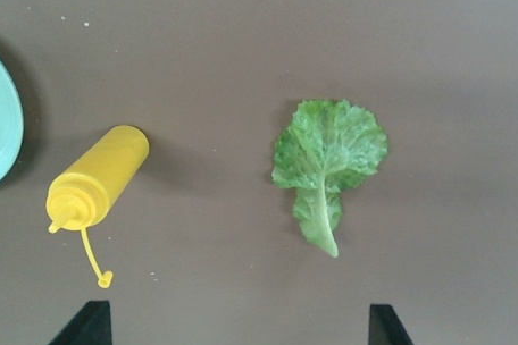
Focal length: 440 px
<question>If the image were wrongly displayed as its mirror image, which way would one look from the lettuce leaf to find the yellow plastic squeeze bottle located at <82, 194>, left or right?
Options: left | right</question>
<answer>right</answer>
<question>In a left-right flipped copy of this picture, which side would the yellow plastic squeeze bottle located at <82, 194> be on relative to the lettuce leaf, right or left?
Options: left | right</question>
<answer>right</answer>
